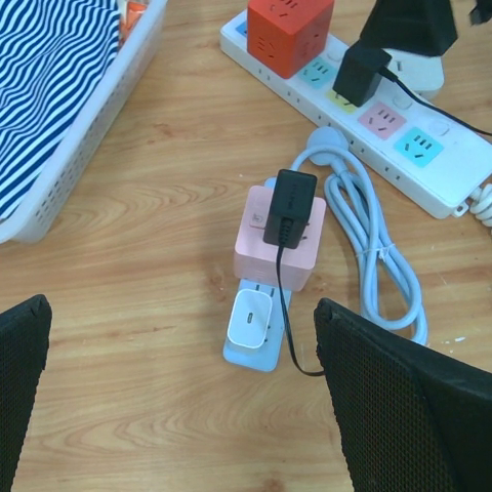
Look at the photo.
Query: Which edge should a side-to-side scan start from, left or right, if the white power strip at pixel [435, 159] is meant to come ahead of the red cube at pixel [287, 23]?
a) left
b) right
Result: b)
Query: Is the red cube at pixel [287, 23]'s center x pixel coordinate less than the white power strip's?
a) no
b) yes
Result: b)
